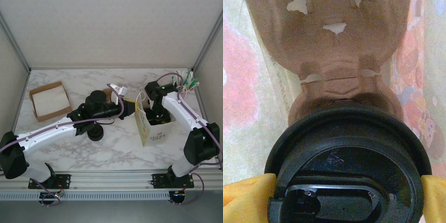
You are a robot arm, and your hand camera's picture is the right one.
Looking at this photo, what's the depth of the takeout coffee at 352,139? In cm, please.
approximately 7.7 centimeters
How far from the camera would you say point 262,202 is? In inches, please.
approximately 3.2 inches
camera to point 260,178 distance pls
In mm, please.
approximately 86 millimeters
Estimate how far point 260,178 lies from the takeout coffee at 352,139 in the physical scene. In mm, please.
approximately 46 millimeters
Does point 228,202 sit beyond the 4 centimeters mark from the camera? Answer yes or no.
yes
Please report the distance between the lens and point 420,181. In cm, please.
approximately 7.9 centimeters
